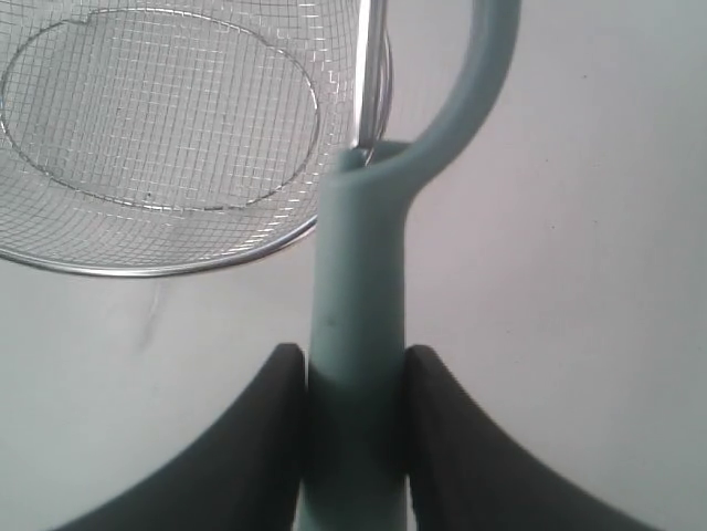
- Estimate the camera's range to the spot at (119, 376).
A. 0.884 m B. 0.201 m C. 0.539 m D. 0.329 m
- D
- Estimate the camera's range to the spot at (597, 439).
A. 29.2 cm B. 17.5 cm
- A
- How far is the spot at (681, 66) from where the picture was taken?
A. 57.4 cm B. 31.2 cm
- B
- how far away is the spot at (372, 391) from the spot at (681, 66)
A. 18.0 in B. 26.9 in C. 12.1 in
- C
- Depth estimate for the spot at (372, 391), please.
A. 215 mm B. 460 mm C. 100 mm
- C
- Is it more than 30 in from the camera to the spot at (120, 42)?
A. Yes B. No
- B
